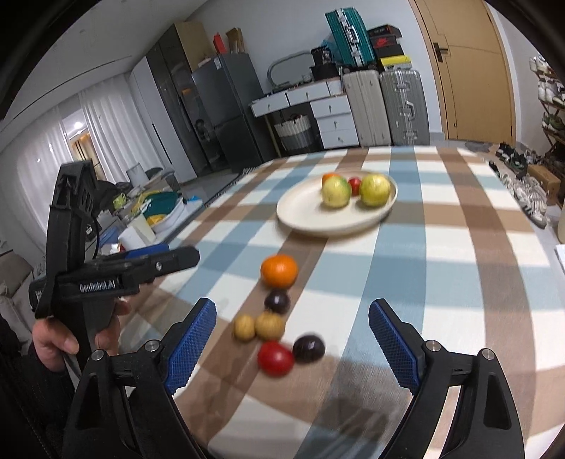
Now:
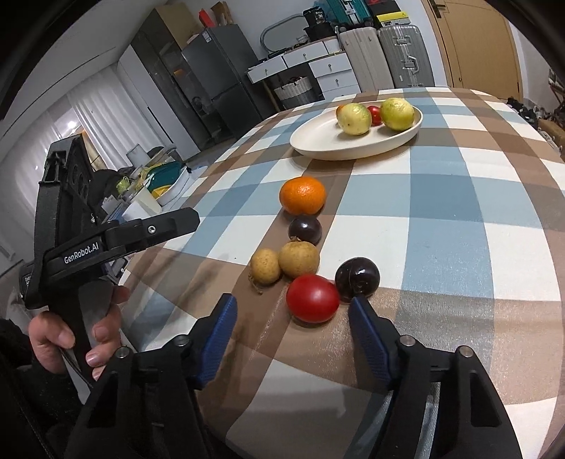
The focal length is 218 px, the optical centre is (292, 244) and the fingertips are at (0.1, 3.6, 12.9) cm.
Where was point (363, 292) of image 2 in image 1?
[311, 360]
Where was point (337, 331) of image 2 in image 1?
[292, 381]
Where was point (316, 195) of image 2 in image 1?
[289, 273]
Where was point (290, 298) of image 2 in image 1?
[259, 356]
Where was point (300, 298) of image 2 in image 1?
[266, 358]
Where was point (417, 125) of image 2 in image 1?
[392, 203]
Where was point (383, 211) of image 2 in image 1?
[341, 291]
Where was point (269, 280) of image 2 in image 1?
[246, 339]
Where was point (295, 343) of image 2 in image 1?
[261, 386]
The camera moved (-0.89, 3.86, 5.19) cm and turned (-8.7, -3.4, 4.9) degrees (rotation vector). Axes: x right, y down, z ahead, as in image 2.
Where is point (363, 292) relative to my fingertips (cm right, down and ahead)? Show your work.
Same point in image 1: (311, 360)
Lens distortion: large, but it has little effect on this depth
Without the rotation = (311, 360) rotated by (8.7, 3.4, -4.9) degrees = (330, 319)
Disparity in x = 330 - 363 = -33 px
Pixels from centre = 330 - 292 = 38 px
Depth = (focal length * move right - pixels from centre * move ahead) / disparity = (218 * (-0.89) - 38 * 5.19) / (-33) = (-194.02 - 197.22) / (-33) = -391.24 / (-33) = 11.9 cm
Right of the camera ~ 4.0 cm
Down from the camera ~ 2.7 cm
Offset = (right, down, depth) - fingertips = (4.0, 2.7, 11.9) - (0.1, 3.6, 12.9) = (3.9, -0.9, -1.0) cm
Between the fingers? maybe
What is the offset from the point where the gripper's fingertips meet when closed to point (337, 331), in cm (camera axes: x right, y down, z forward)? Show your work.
Same point in image 1: (292, 381)
Lens distortion: too large to triangulate
Estimated depth ~ 12.2 cm
Right of the camera ~ 2.7 cm
Down from the camera ~ 5.2 cm
Offset = (right, down, depth) - fingertips = (2.7, 5.2, 12.2) - (0.1, 3.6, 12.9) = (2.6, 1.6, -0.7) cm
Between the fingers? maybe
